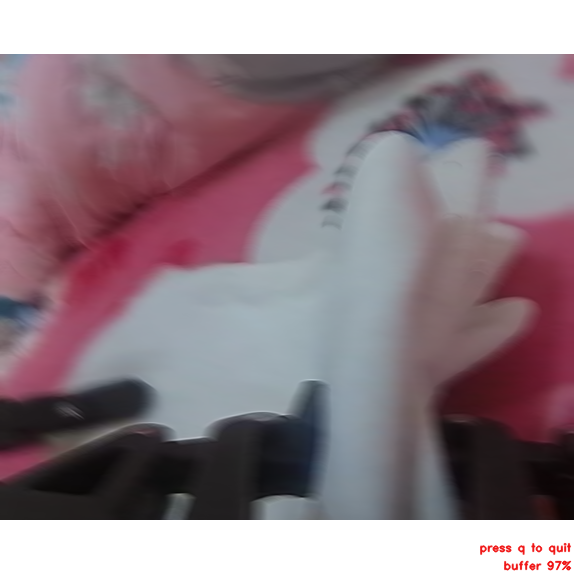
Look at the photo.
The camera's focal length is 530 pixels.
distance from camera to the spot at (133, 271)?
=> 492 mm
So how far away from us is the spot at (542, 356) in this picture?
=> 155 mm
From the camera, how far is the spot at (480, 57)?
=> 296 mm
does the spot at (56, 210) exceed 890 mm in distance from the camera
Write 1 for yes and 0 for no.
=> 0
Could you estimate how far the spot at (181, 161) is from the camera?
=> 459 mm
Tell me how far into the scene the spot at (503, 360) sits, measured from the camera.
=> 165 mm
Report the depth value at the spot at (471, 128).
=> 266 mm
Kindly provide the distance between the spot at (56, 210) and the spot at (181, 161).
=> 243 mm
